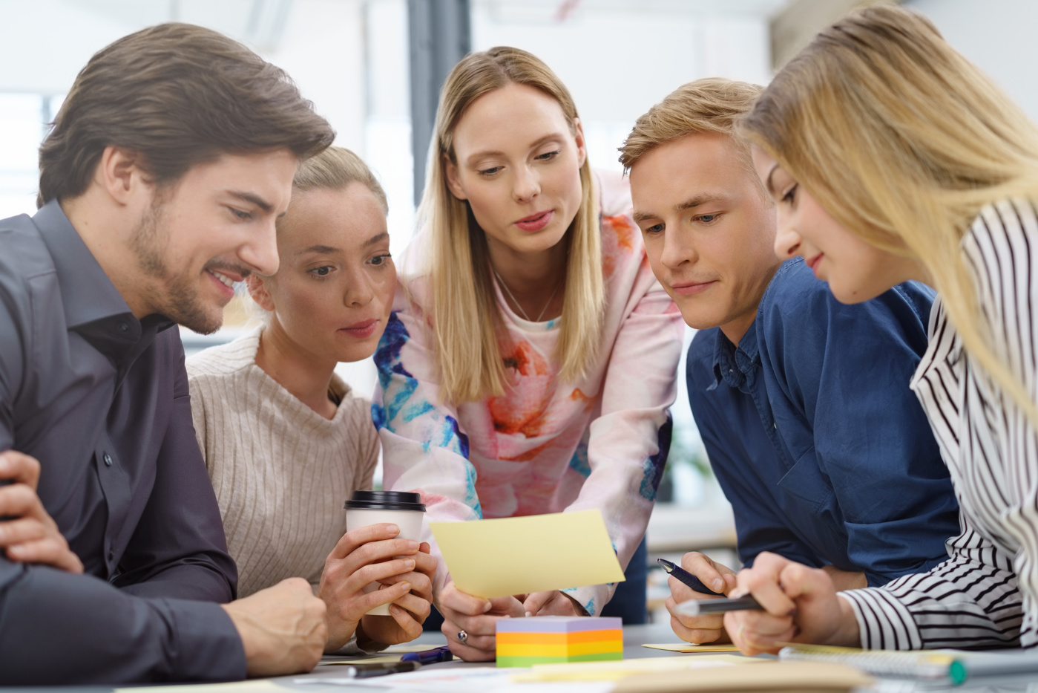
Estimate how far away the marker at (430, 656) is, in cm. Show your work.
Opposite edges: (401, 660), (452, 652)
Actual size across the view ≈ 4.6 cm
Size in the image = sqrt((452 - 401)^2 + (660 - 652)^2) = 52 px
Focal length ≈ 1580 px
Depth = focal length * actual size / size in the image = 1580 * 4.6 / 52 = 139.8 cm
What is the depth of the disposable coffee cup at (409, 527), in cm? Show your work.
Opposite edges: (386, 490), (382, 615)
Actual size across the view ≈ 12.2 cm
Size in the image = sqrt((386 - 382)^2 + (615 - 490)^2) = 125 px
Depth = focal length * actual size / size in the image = 1580 * 12.2 / 125 = 154.2 cm
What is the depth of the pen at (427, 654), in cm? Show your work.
Opposite edges: (400, 660), (452, 652)
Actual size across the view ≈ 4.6 cm
Size in the image = sqrt((452 - 400)^2 + (660 - 652)^2) = 53 px
Depth = focal length * actual size / size in the image = 1580 * 4.6 / 53 = 137.1 cm
